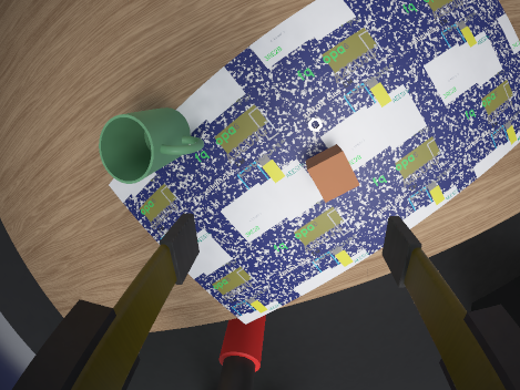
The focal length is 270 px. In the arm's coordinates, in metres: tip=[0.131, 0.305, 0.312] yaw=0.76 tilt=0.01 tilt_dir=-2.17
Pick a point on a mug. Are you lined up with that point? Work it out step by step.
Mug: at (134, 146)
Going straight down, the gripper lands at: (293, 150)
Gap right in the picture ≈ -0.211 m
Gap up in the picture ≈ 0.016 m
Picture right, in the arm's axes = (cos(yaw), sin(yaw)) = (cos(0.76), sin(0.76)) = (0.725, 0.689)
Picture up, in the arm's axes = (-sin(yaw), cos(yaw)) = (-0.689, 0.725)
Move = gap right × picture right + gap up × picture up = -0.211 × (0.725, 0.689) + 0.016 × (-0.689, 0.725) = (-0.164, -0.134) m
Target = tip + move = (0.131, 0.305) + (-0.164, -0.134) = (-0.033, 0.171) m
Distance to move = √((-0.164)² + (-0.134)²) = 0.212 m
Lined up (within 0.02 m)? 0.212 ≥ 0.02, so no
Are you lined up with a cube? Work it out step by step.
Cube: at (332, 173)
Going straight down, the gripper lands at: (293, 150)
Gap right in the picture ≈ 0.046 m
Gap up in the picture ≈ -0.018 m
Picture right, in the arm's axes = (cos(yaw), sin(yaw)) = (cos(0.76), sin(0.76)) = (0.725, 0.689)
Picture up, in the arm's axes = (-sin(yaw), cos(yaw)) = (-0.689, 0.725)
Move = gap right × picture right + gap up × picture up = 0.046 × (0.725, 0.689) + (-0.018) × (-0.689, 0.725) = (0.046, 0.019) m
Target = tip + move = (0.131, 0.305) + (0.046, 0.019) = (0.177, 0.324) m
Distance to move = √(0.046² + 0.019²) = 0.050 m
Lined up (within 0.02 m)? 0.050 ≥ 0.02, so no
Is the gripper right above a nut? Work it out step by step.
Nut: at (317, 127)
Going straight down, the gripper lands at: (293, 150)
Gap right in the picture ≈ 0.031 m
Gap up in the picture ≈ 0.031 m
Picture right, in the arm's axes = (cos(yaw), sin(yaw)) = (cos(0.76), sin(0.76)) = (0.725, 0.689)
Picture up, in the arm's axes = (-sin(yaw), cos(yaw)) = (-0.689, 0.725)
Move = gap right × picture right + gap up × picture up = 0.031 × (0.725, 0.689) + 0.031 × (-0.689, 0.725) = (0.001, 0.044) m
Target = tip + move = (0.131, 0.305) + (0.001, 0.044) = (0.132, 0.349) m
Distance to move = √(0.001² + 0.044²) = 0.044 m
Lined up (within 0.02 m)? 0.044 ≥ 0.02, so no
